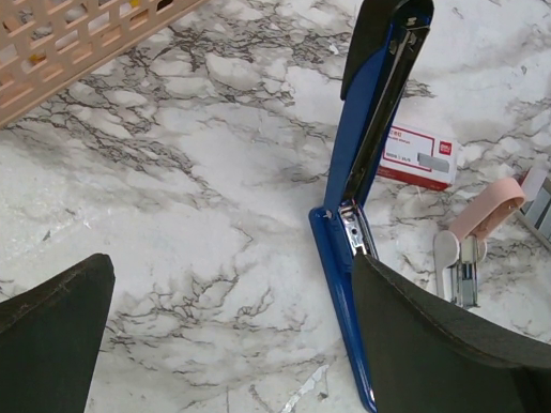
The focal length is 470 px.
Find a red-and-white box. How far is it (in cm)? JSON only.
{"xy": [417, 163], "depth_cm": 34.0}
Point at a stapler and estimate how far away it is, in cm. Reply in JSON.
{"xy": [395, 12], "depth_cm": 20.2}
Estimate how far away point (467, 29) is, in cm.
39.2
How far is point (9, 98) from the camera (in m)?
0.260
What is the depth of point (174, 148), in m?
0.306
